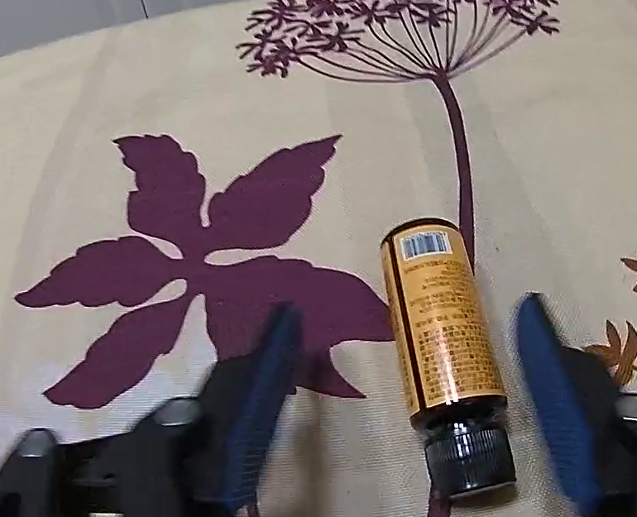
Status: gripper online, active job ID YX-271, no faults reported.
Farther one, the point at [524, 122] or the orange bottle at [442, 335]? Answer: I'd go with the point at [524, 122].
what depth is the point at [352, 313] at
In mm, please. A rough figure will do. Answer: Roughly 146 mm from the viewpoint.
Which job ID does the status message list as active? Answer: The active job ID is YX-271.
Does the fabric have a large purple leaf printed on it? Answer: Yes, it does.
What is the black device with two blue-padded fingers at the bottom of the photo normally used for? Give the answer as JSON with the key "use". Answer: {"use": "gripping and picking up objects"}
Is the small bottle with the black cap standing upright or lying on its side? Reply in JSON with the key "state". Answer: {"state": "lying on its side"}
